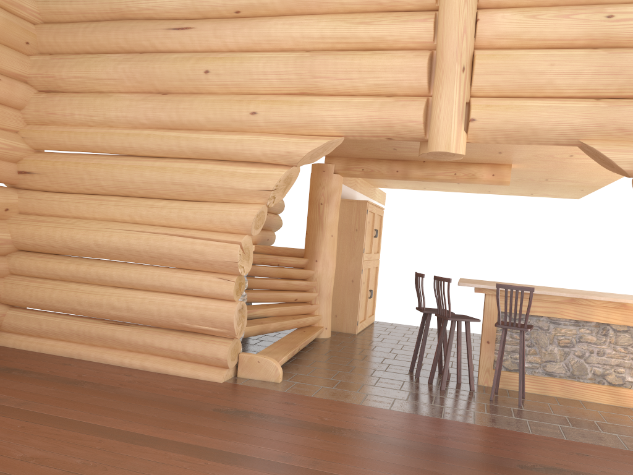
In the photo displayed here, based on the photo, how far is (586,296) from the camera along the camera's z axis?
21.0 ft

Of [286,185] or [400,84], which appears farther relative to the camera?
[286,185]

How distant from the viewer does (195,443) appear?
4.23 meters

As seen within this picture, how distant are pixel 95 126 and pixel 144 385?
3174 millimetres

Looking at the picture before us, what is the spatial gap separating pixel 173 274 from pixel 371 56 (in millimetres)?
3213

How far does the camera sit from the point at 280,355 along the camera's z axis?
21.8ft

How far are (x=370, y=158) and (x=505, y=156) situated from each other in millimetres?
2193

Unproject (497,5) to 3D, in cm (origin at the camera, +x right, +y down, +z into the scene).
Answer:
(180, -231, 545)

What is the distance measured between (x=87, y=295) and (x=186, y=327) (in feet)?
4.38

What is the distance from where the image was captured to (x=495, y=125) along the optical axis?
529 cm

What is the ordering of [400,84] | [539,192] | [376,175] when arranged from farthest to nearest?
[539,192] > [376,175] > [400,84]

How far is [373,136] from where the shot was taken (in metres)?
5.74

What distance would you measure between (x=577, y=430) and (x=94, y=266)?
5.53 m

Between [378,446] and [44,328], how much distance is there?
444 cm

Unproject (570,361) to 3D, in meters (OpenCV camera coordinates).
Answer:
(3.07, 1.49, 6.61)

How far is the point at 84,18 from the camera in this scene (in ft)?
22.3

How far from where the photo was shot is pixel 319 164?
915 cm

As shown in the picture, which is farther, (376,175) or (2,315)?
(376,175)

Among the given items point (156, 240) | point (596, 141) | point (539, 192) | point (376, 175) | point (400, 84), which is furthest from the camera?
point (539, 192)

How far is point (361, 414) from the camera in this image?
5297mm

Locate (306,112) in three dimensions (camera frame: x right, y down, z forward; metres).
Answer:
(-0.11, -1.32, 5.80)

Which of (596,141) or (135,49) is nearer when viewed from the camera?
(596,141)

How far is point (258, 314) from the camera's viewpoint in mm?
7926
